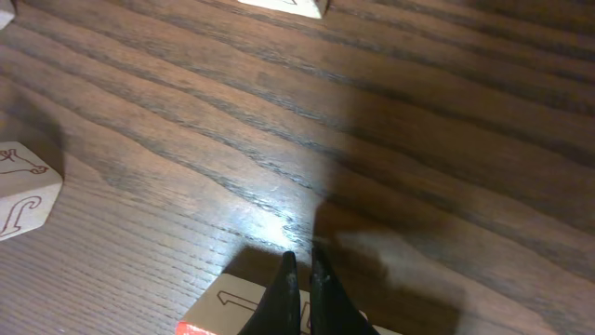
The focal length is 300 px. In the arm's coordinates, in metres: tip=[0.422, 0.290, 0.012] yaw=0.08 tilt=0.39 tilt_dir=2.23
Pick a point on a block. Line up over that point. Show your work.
Block: pixel (30, 180)
Where the gripper would land: (304, 254)
Gap right in the image ≈ -0.110 m
Gap up in the image ≈ 0.026 m
Image right, in the arm's axes = (cos(yaw), sin(yaw)) = (cos(0.08), sin(0.08)) = (0.997, 0.080)
Image up, in the arm's axes = (-sin(yaw), cos(yaw)) = (-0.080, 0.997)
Move = gap right × image right + gap up × image up = -0.110 × (0.997, 0.080) + 0.026 × (-0.080, 0.997) = (-0.112, 0.017) m
New position = tip + move = (0.422, 0.290) + (-0.112, 0.017) = (0.310, 0.307) m
Distance to move = √((-0.112)² + 0.017²) = 0.113 m
Already lined up (within 0.02 m)? 0.113 ≥ 0.02, so no
